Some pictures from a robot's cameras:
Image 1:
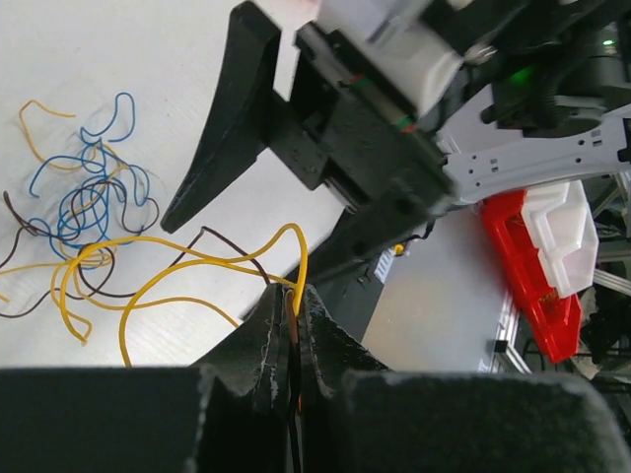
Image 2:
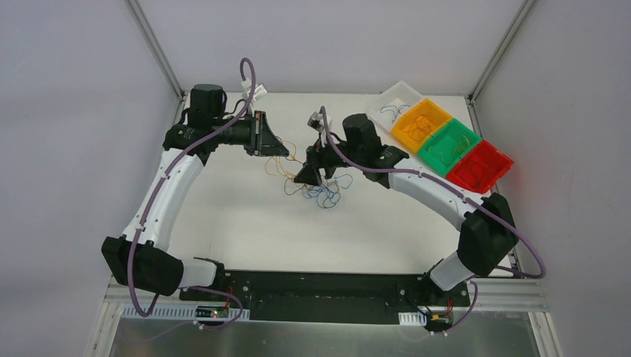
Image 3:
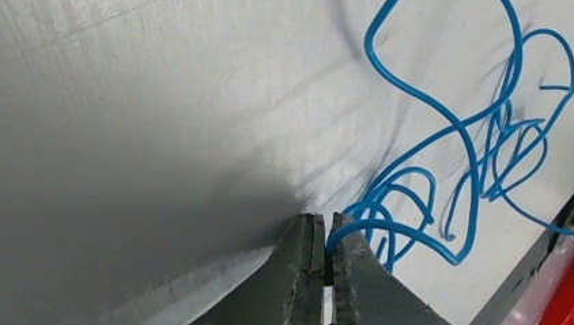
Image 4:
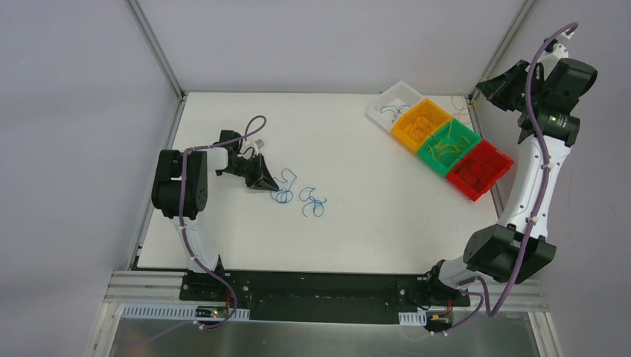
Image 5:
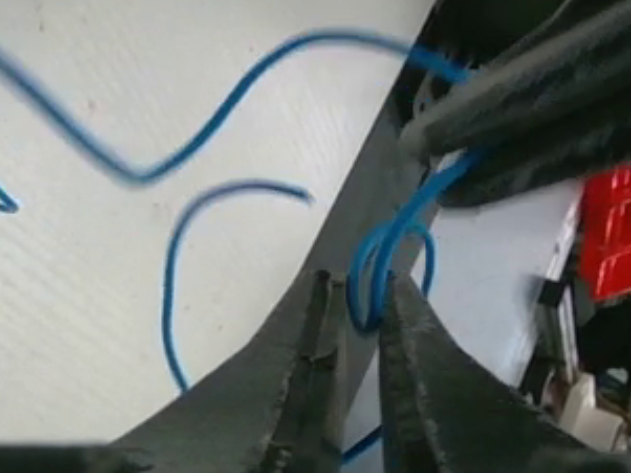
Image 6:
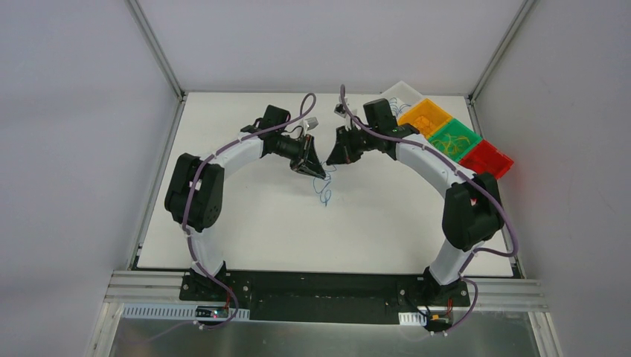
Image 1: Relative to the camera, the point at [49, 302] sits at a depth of 35 cm.
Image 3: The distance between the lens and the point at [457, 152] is 23 cm.
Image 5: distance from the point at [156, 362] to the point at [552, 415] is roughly 80 cm
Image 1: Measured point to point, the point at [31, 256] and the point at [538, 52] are 39 cm apart.
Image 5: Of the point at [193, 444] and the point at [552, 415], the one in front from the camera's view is the point at [193, 444].
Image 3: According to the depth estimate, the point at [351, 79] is 14 cm from the camera.
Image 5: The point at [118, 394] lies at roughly 34 cm from the camera.
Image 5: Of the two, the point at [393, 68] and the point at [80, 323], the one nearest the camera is the point at [80, 323].
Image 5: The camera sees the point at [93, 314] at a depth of 32 cm.
